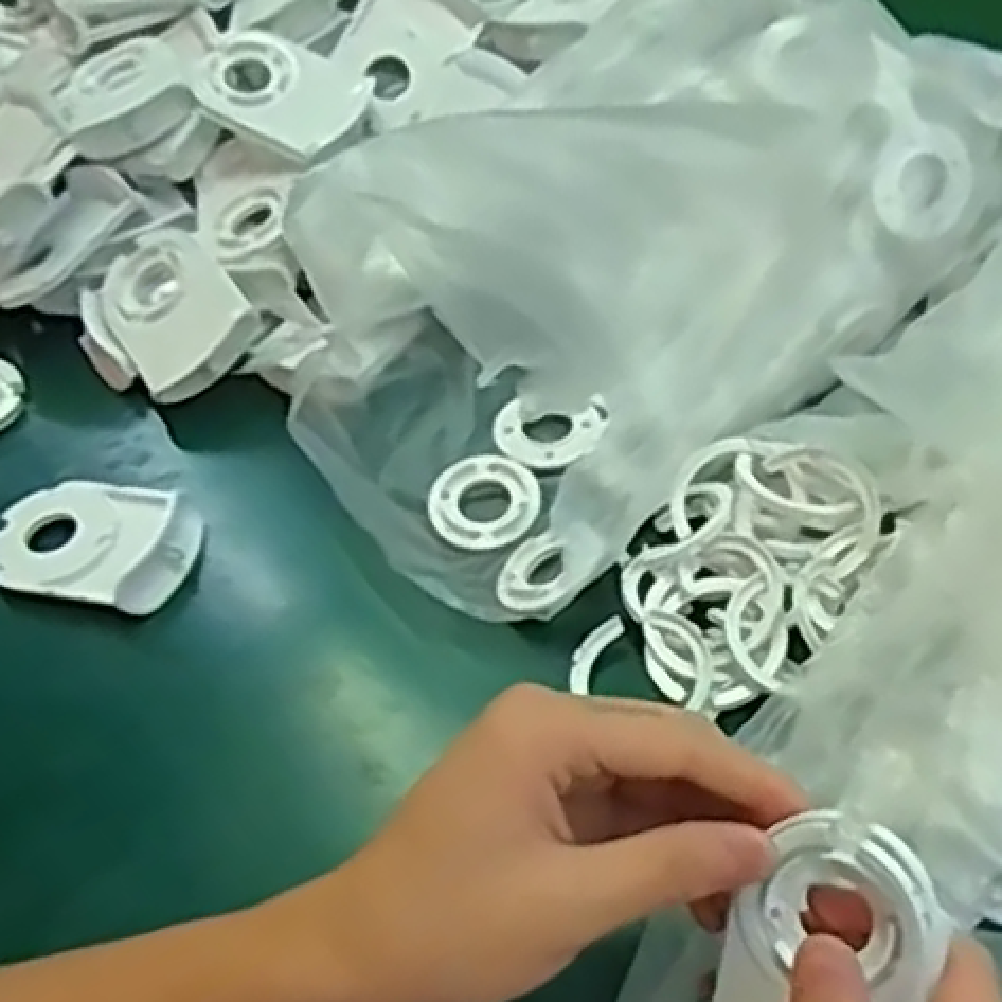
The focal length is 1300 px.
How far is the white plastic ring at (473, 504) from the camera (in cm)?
52.4
